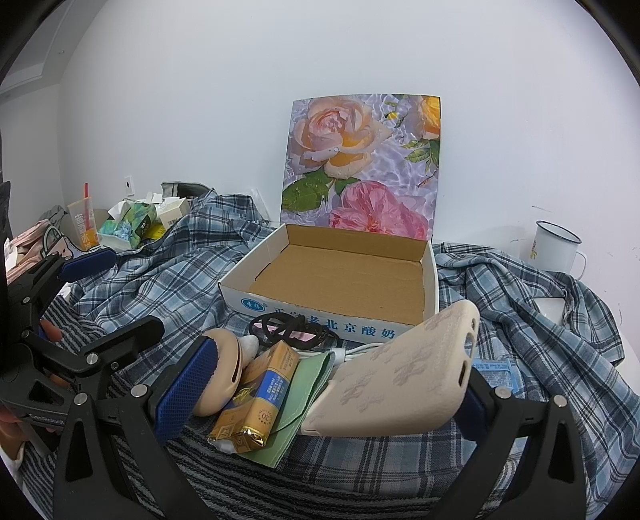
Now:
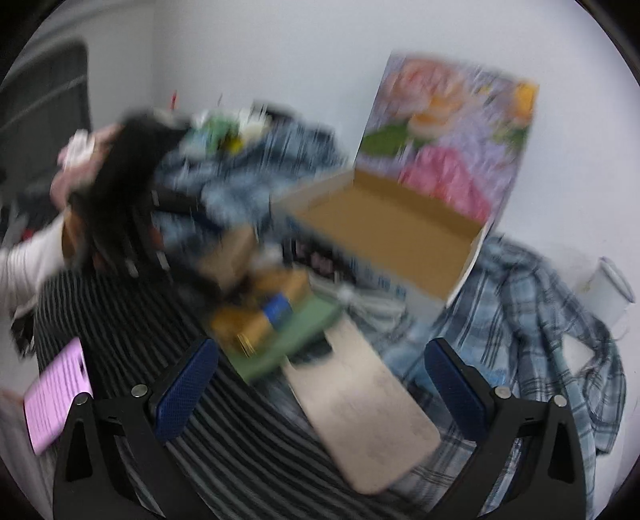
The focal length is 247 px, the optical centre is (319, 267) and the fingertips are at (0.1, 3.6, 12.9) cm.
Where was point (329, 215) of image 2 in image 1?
[278, 281]
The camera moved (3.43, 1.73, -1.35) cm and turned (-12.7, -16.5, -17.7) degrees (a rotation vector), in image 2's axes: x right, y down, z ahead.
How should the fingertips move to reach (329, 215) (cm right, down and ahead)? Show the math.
In image 1: (278, 281)
Lens distortion: small
Without the rotation = (278, 281) rotated by (12.7, 16.5, 17.7) degrees = (355, 224)
Disparity in x = 355 - 329 = 26 px
Pixels from centre = 355 - 319 = 36 px
Depth = (focal length * move right - pixels from centre * move ahead) / disparity = (247 * 3.43 - 36 * (-1.35)) / 26 = (847.21 - (-48.6)) / 26 = 895.81 / 26 = 34.5 cm
Right of the camera = (x - centre x) * depth / focal length = (329 - 319) * 34.5 / 247 = 1.4 cm
Down from the camera = (y - centre y) * depth / focal length = (215 - 267) * 34.5 / 247 = -7.3 cm
Offset = (right, down, depth) - fingertips = (1.4, -7.3, 34.5) - (0.1, 3.6, 12.9) = (1.3, -10.9, 21.6) cm
Would closing now pinch that exact spot? no
